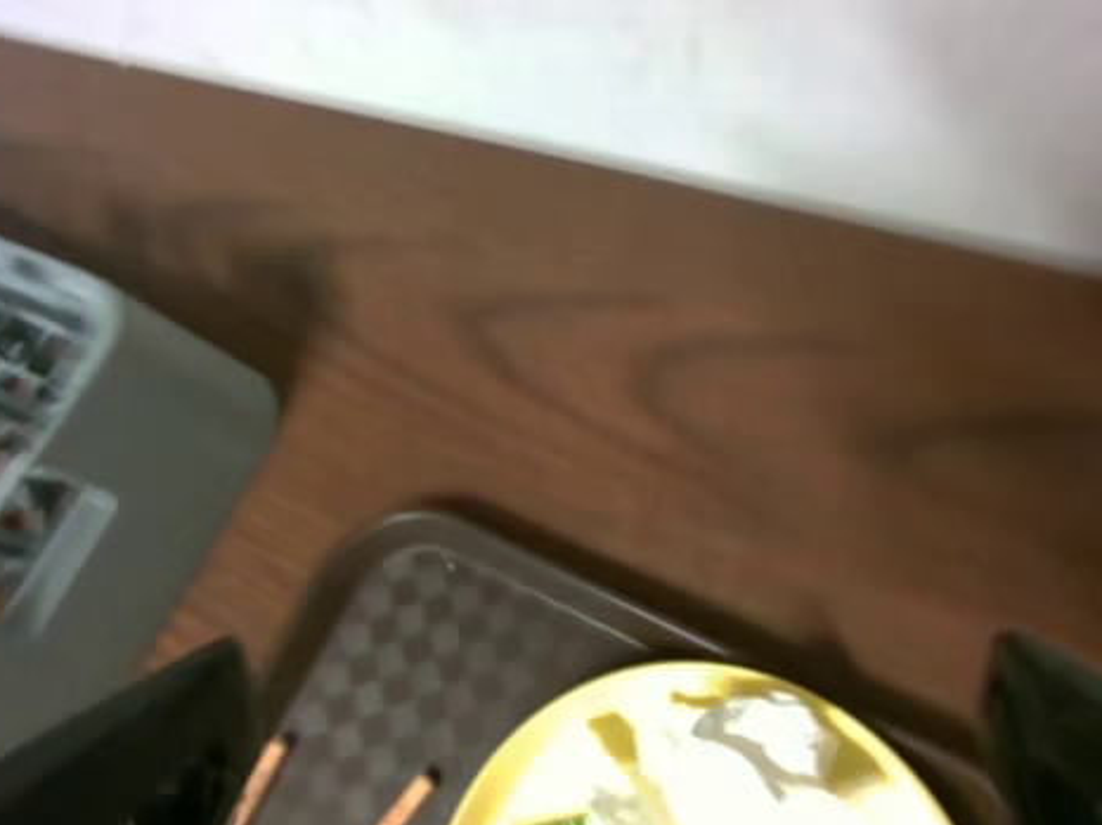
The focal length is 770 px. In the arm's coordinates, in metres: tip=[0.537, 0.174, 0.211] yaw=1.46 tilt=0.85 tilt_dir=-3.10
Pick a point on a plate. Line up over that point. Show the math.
Plate: pixel (533, 783)
Where the gripper would land: (699, 737)
Offset right in the image ≈ -0.064 m
Offset up in the image ≈ -0.015 m
Image right, in the arm's axes = (cos(yaw), sin(yaw)) = (cos(1.46), sin(1.46)) = (0.111, 0.994)
Image up, in the arm's axes = (-sin(yaw), cos(yaw)) = (-0.994, 0.111)
Move = offset right × image right + offset up × image up = -0.064 × (0.111, 0.994) + (-0.015) × (-0.994, 0.111) = (0.008, -0.065) m
Goal = tip + move = (0.537, 0.174) + (0.008, -0.065) = (0.545, 0.109) m
Distance to move = √(0.008² + (-0.065)²) = 0.065 m
Already lined up (within 0.02 m)? 0.065 ≥ 0.02, so no
